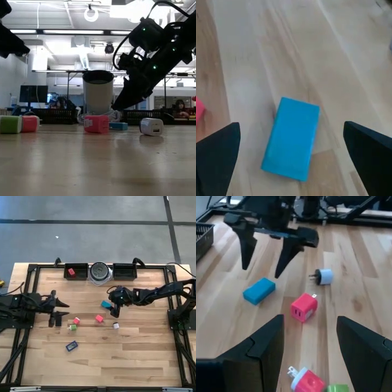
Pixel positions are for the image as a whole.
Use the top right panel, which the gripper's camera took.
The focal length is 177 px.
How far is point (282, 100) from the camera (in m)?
0.151
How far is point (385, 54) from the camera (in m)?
0.193
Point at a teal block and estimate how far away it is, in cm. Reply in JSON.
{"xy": [291, 138], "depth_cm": 13.6}
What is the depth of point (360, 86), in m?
0.176
